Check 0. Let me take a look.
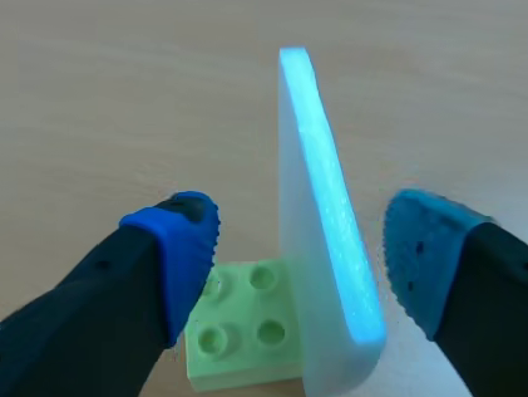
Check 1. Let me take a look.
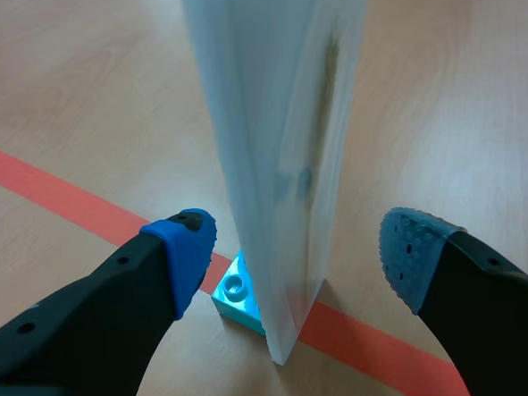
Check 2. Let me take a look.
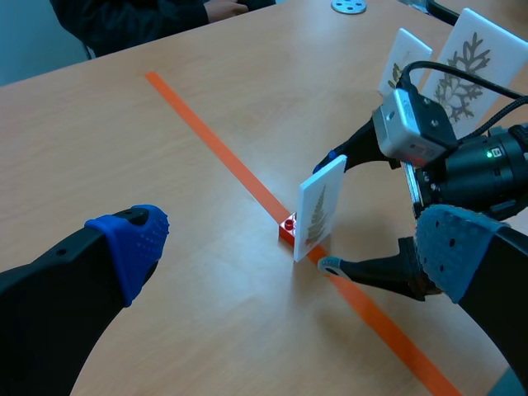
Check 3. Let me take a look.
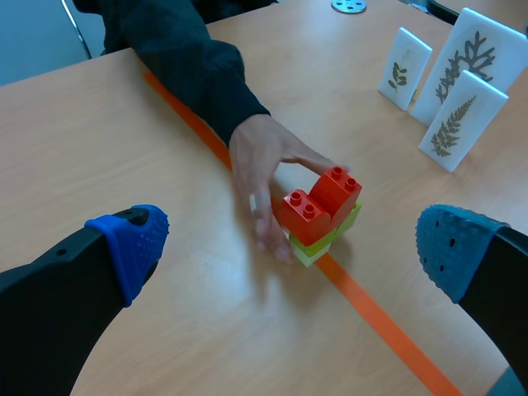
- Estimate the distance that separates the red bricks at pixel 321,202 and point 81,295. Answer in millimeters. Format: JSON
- {"estimate_mm": 227}
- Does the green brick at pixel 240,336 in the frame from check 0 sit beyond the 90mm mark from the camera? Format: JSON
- {"estimate": true}
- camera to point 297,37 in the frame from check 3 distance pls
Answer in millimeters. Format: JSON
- {"estimate_mm": 558}
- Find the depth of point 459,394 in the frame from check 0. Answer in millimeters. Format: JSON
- {"estimate_mm": 169}
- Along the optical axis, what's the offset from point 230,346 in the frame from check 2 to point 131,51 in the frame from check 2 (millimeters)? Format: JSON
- {"estimate_mm": 245}
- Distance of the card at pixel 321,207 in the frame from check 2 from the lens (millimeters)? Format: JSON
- {"estimate_mm": 282}
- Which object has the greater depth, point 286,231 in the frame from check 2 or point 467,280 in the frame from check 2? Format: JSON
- {"estimate": "point 286,231 in the frame from check 2"}
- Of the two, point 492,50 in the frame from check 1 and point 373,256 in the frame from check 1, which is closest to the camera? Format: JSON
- {"estimate": "point 373,256 in the frame from check 1"}
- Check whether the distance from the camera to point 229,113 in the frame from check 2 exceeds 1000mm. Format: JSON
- {"estimate": false}
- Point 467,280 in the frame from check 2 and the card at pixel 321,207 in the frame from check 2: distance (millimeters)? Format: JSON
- {"estimate_mm": 193}
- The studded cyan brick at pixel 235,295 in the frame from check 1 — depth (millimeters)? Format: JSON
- {"estimate_mm": 139}
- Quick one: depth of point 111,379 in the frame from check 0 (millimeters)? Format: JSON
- {"estimate_mm": 93}
